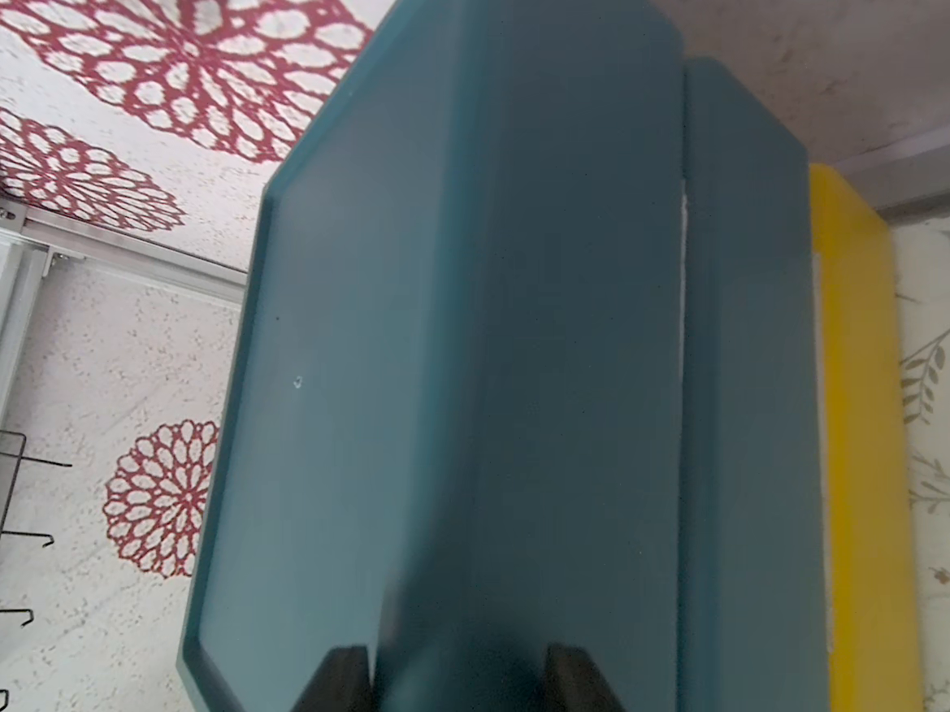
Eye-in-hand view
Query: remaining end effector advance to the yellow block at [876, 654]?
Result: 0.056 metres
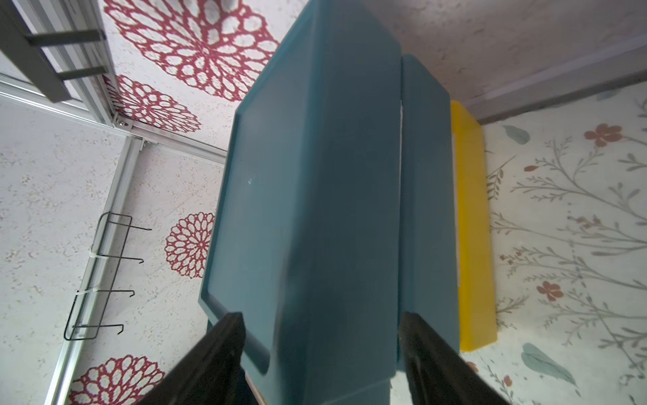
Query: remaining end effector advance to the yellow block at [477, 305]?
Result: 0.068 metres
